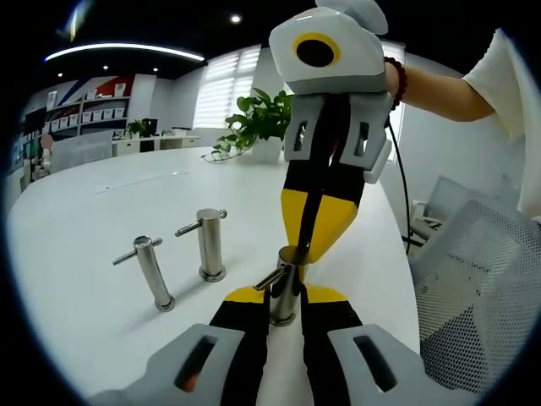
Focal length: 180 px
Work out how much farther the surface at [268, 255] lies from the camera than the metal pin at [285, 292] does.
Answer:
roughly 92 mm
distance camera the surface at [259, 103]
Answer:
roughly 726 mm
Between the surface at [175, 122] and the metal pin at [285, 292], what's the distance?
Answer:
roughly 5358 mm
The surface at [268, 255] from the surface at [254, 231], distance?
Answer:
roughly 53 mm
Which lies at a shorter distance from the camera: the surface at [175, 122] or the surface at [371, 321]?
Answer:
the surface at [371, 321]
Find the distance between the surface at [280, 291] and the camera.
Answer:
roughly 108 mm
